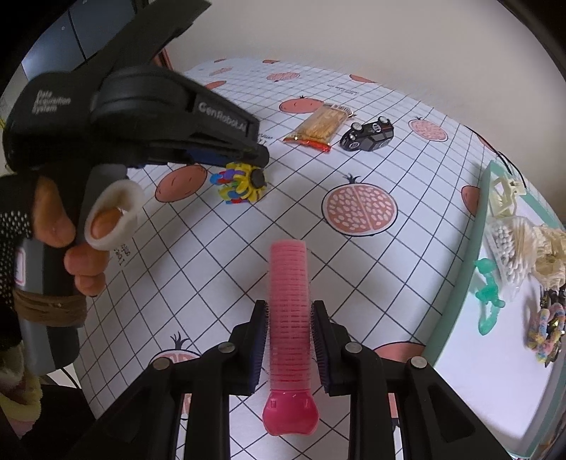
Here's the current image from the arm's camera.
Give me the depth of the spot at <355, 167>. Use cm. -> 21.0
The spot at <250, 362> — depth, in cm? -> 7.3
I want to know how far the spot at <301, 385> is from the camera. Use cm. -> 9.3
How big is the depth gap between the spot at <277, 92> and the spot at <274, 122>, in cm? -> 5.5
Range to the spot at <301, 229>, in cm? -> 18.1
What depth would a depth sensor at the camera report for the spot at <331, 127>, in cm? -> 21.2
I'm wondering how far the spot at <355, 167> is from the spot at <301, 385>. Use cm. -> 20.4
Estimate the real-world distance between the spot at <250, 362> and the spot at <274, 122>. Use cm. -> 28.9
